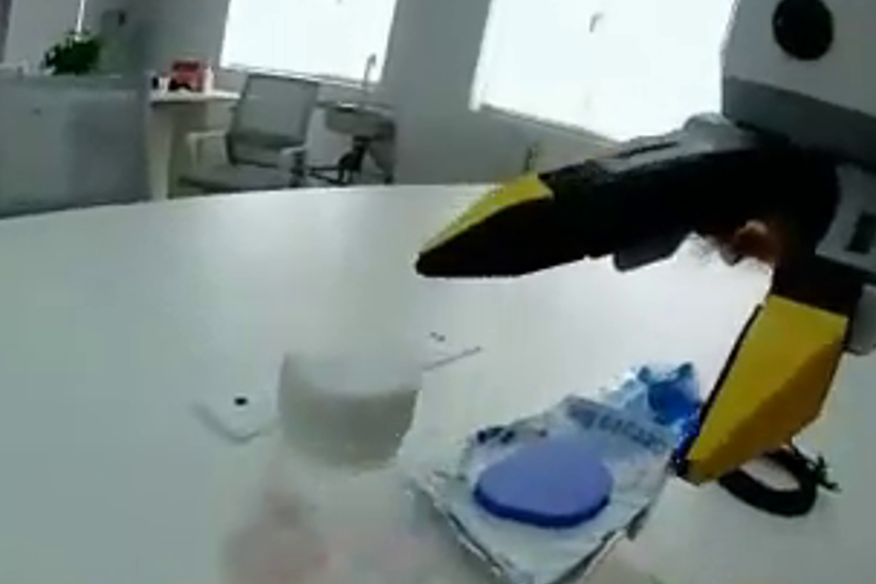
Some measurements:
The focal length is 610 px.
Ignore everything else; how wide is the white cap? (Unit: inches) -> approximately 1.2 inches
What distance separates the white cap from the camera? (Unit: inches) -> approximately 5.1 inches
